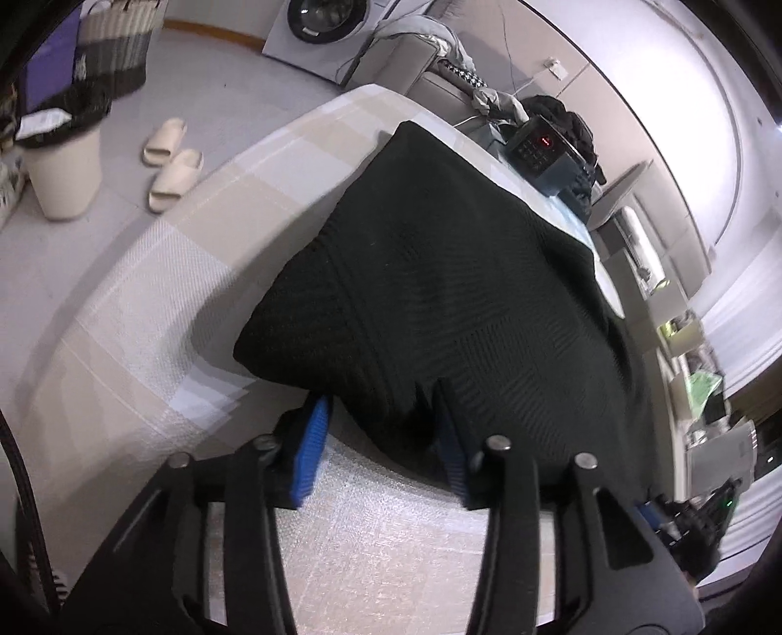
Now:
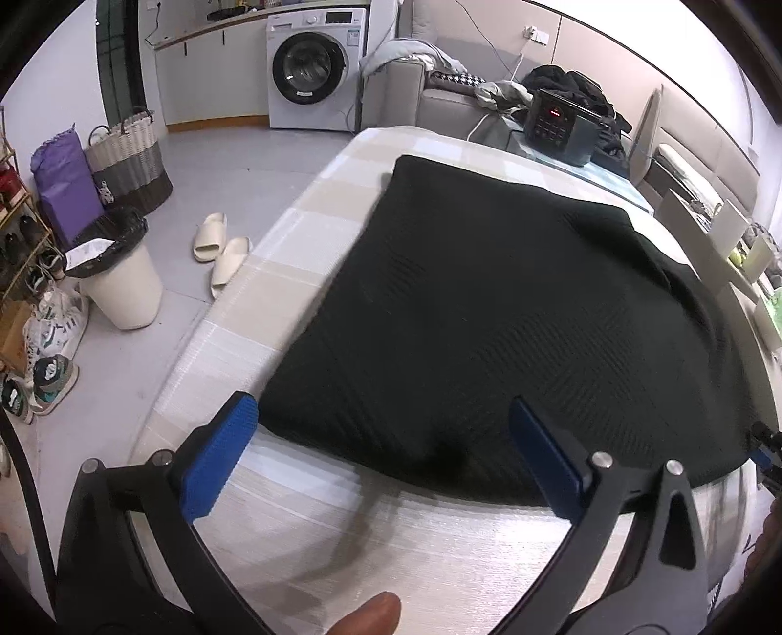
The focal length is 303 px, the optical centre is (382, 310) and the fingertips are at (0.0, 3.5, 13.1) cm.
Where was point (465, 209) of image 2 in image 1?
[457, 196]
